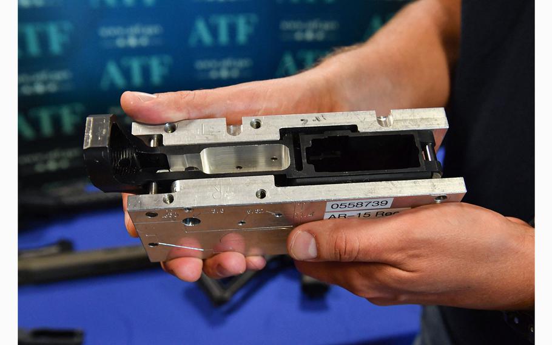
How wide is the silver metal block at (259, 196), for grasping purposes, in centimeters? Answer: 7.3 centimeters
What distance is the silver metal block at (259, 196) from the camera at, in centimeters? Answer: 29.5 centimeters
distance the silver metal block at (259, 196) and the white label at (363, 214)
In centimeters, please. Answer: 6.0 centimeters
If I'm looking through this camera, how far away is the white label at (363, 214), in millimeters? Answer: 314 millimeters
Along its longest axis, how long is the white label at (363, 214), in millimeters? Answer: 47 millimeters
